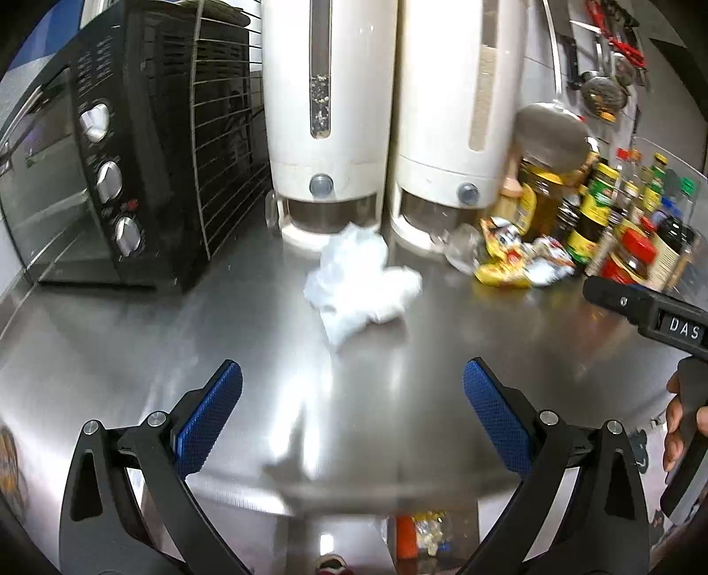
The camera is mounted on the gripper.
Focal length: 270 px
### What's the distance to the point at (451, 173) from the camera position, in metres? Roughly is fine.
Around 0.29 m.

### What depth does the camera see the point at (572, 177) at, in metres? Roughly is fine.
Roughly 0.30 m.

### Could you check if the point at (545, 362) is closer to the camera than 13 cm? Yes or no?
no

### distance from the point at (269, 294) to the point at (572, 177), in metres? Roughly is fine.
My estimate is 0.47 m.

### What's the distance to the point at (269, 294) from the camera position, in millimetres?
Depth: 288 mm.

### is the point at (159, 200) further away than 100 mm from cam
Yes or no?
yes

